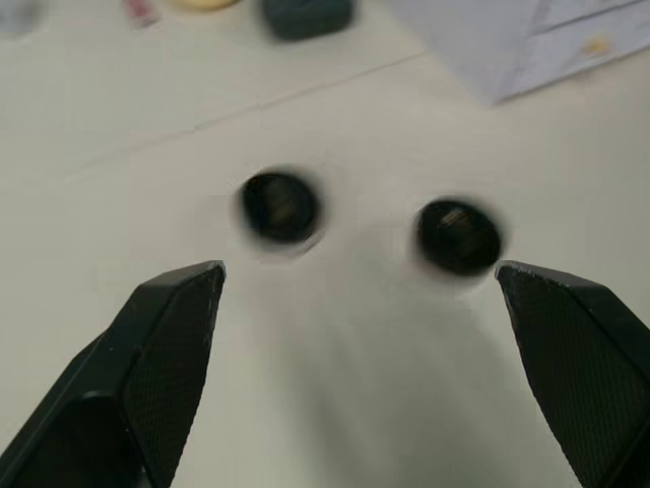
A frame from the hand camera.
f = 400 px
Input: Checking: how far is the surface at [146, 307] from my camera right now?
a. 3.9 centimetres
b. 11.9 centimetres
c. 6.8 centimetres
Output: c
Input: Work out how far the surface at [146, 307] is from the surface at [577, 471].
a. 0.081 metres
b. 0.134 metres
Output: a
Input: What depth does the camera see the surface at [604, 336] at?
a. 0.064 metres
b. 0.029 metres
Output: a
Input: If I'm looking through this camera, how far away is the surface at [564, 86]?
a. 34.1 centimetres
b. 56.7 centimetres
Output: a
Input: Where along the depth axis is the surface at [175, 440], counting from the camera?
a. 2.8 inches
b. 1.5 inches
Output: a
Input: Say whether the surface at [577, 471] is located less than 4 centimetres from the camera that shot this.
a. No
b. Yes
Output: a
